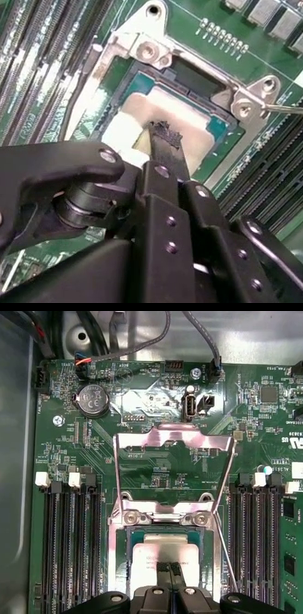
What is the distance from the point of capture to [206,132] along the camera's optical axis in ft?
0.514

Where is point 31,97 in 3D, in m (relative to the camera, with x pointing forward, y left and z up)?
(0.153, 0.051, 0.023)

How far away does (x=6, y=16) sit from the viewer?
0.137 m

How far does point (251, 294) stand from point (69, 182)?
5.4cm

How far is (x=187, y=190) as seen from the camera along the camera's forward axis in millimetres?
127

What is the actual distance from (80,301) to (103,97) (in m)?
0.103

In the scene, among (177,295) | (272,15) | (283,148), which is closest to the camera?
(177,295)

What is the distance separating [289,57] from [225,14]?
3.2cm

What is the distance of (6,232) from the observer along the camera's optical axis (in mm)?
69

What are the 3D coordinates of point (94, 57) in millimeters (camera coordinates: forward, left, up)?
(147, 23, 38)

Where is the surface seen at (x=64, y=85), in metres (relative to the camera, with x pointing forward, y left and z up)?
(0.152, 0.036, 0.027)

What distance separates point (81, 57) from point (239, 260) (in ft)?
0.324

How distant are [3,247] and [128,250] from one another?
0.099ft

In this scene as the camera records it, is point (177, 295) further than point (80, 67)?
No

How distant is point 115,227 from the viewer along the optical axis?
0.389 ft

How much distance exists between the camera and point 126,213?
0.390 feet

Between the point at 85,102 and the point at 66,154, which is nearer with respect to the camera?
the point at 66,154

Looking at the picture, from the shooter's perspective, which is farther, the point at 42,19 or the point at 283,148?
the point at 283,148

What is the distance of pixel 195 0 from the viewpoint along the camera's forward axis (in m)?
0.140

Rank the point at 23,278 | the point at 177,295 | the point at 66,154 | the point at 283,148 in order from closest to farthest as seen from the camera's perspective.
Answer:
the point at 177,295
the point at 66,154
the point at 283,148
the point at 23,278

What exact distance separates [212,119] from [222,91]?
0.040 feet

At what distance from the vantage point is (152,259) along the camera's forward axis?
0.253 feet

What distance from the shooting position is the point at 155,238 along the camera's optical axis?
8.4 centimetres
